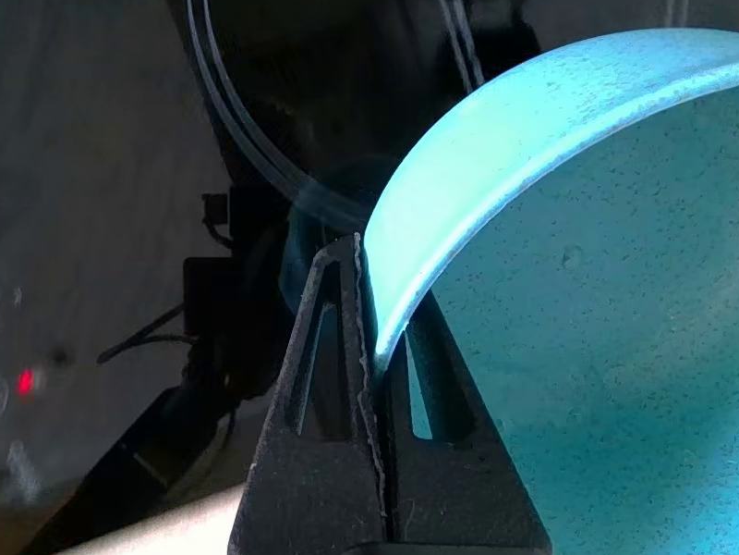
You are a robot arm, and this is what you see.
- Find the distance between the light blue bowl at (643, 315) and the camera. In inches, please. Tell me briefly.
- Approximately 7.3 inches.
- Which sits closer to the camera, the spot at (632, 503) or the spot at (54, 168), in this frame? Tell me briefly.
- The spot at (632, 503) sits closer.
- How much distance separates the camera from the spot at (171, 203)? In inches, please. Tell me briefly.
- 9.0 inches from the camera.
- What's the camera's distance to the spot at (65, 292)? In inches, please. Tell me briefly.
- Around 8.6 inches.
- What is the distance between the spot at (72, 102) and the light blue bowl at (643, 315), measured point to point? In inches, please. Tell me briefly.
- Approximately 8.2 inches.
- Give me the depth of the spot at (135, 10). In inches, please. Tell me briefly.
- Maybe 8.6 inches.
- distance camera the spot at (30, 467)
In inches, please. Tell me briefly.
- I'd estimate 8.6 inches.
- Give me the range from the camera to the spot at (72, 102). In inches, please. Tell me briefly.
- The camera is 8.4 inches from the spot at (72, 102).
